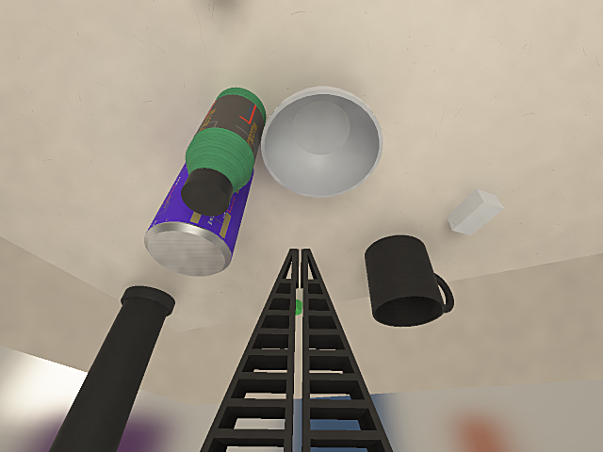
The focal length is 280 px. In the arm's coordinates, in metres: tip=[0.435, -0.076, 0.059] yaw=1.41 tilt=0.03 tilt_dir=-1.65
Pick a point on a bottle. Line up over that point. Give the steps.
Bottle: pixel (223, 152)
Where the gripper would land: (307, 120)
Gap right in the picture ~ -0.053 m
Gap up in the picture ~ 0.020 m, ignoring height (the point only appears below the landing spot because of the viewpoint)
Picture right, in the arm's axes = (cos(yaw), sin(yaw)) = (cos(1.41), sin(1.41)) = (0.160, 0.987)
Picture up, in the arm's axes = (-sin(yaw), cos(yaw)) = (-0.987, 0.160)
Move = gap right * picture right + gap up * picture up = -0.053 * (0.160, 0.987) + 0.020 * (-0.987, 0.160) = (-0.028, -0.049) m
Goal = tip + move = (0.435, -0.076) + (-0.028, -0.049) = (0.407, -0.125) m
Length of the move = sqrt((-0.028)**2 + (-0.049)**2) = 0.056 m
Lined up to begin with (within 0.02 m)? 0.056 >= 0.02, so no
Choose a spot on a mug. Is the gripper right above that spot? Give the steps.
Mug: pixel (404, 277)
Where the gripper would land: (307, 120)
Gap right in the picture ~ 0.119 m
Gap up in the picture ~ -0.156 m
Picture right, in the arm's axes = (cos(yaw), sin(yaw)) = (cos(1.41), sin(1.41)) = (0.160, 0.987)
Picture up, in the arm's axes = (-sin(yaw), cos(yaw)) = (-0.987, 0.160)
Move = gap right * picture right + gap up * picture up = 0.119 * (0.160, 0.987) + (-0.156) * (-0.987, 0.160) = (0.173, 0.092) m
Goal = tip + move = (0.435, -0.076) + (0.173, 0.092) = (0.608, 0.016) m
Length of the move = sqrt(0.173**2 + 0.092**2) = 0.196 m
Lined up (within 0.02 m)? 0.196 >= 0.02, so no
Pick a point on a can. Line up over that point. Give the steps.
Can: pixel (194, 233)
Where the gripper would land: (307, 120)
Gap right in the picture ~ -0.076 m
Gap up in the picture ~ -0.026 m
Picture right, in the arm's axes = (cos(yaw), sin(yaw)) = (cos(1.41), sin(1.41)) = (0.160, 0.987)
Picture up, in the arm's axes = (-sin(yaw), cos(yaw)) = (-0.987, 0.160)
Move = gap right * picture right + gap up * picture up = -0.076 * (0.160, 0.987) + (-0.026) * (-0.987, 0.160) = (0.014, -0.079) m
Goal = tip + move = (0.435, -0.076) + (0.014, -0.079) = (0.449, -0.155) m
Length of the move = sqrt(0.014**2 + (-0.079)**2) = 0.080 m
Lined up to begin with (within 0.02 m)? 0.080 >= 0.02, so no
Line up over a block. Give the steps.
Block: pixel (474, 212)
Where the gripper would land: (307, 120)
Gap right in the picture ~ 0.185 m
Gap up in the picture ~ -0.090 m
Picture right, in the arm's axes = (cos(yaw), sin(yaw)) = (cos(1.41), sin(1.41)) = (0.160, 0.987)
Picture up, in the arm's axes = (-sin(yaw), cos(yaw)) = (-0.987, 0.160)
Move = gap right * picture right + gap up * picture up = 0.185 * (0.160, 0.987) + (-0.090) * (-0.987, 0.160) = (0.118, 0.168) m
Goal = tip + move = (0.435, -0.076) + (0.118, 0.168) = (0.553, 0.092) m
Length of the move = sqrt(0.118**2 + 0.168**2) = 0.205 m
Lined up to begin with (within 0.02 m)? 0.205 >= 0.02, so no
